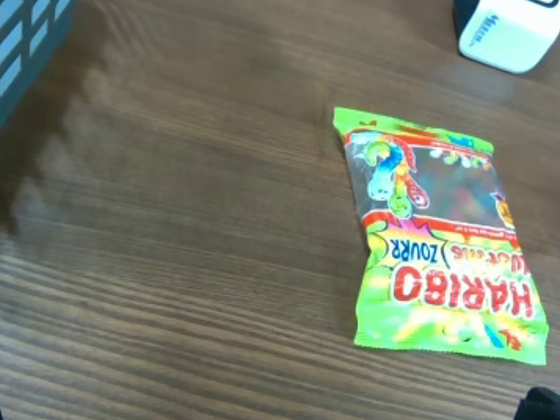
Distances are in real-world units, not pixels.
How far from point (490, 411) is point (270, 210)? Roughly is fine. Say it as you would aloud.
nineteen centimetres
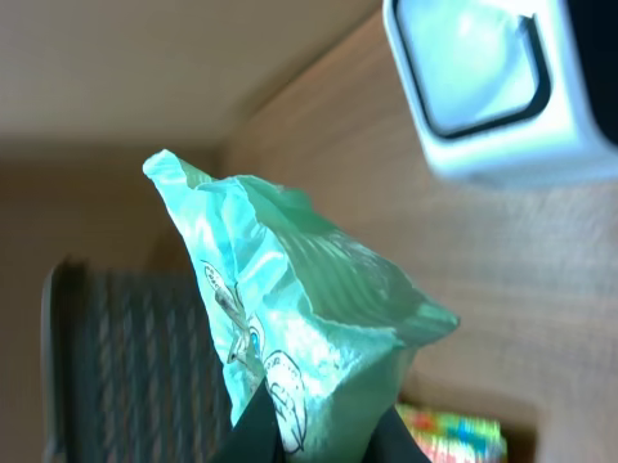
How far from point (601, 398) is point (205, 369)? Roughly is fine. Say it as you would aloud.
forty centimetres
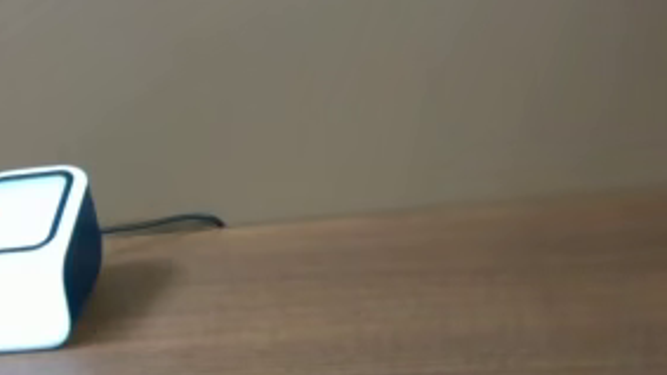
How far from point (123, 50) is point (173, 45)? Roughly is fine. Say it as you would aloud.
four centimetres
